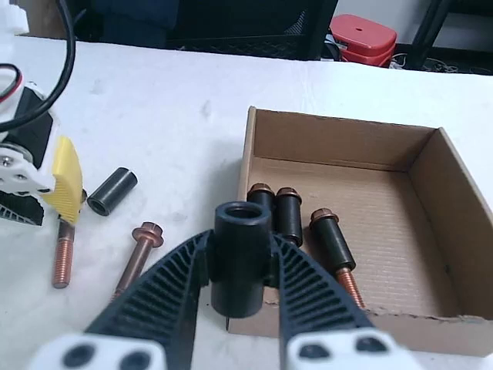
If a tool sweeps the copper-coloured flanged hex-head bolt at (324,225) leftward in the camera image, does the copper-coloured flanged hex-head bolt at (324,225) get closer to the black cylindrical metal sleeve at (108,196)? Yes.
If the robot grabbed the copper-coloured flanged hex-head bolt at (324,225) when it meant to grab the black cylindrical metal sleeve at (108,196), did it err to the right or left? Right.
